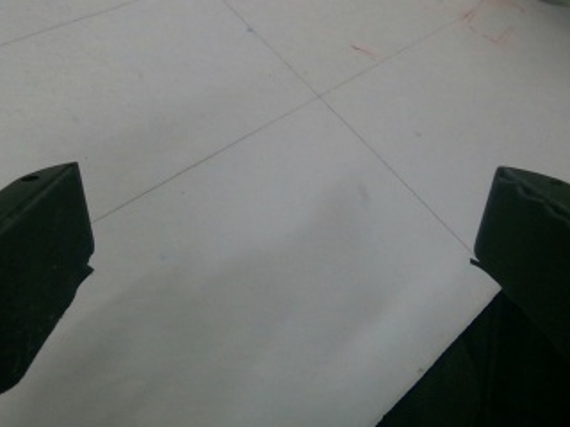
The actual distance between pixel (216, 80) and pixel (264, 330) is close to 11 cm.
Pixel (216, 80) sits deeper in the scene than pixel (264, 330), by 4 cm.
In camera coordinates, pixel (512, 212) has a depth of 7 cm.
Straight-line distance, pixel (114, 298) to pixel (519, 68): 23 cm.
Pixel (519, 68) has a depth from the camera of 22 cm.
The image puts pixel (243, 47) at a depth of 18 cm.
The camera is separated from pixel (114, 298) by 12 cm.
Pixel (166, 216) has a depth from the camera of 14 cm.
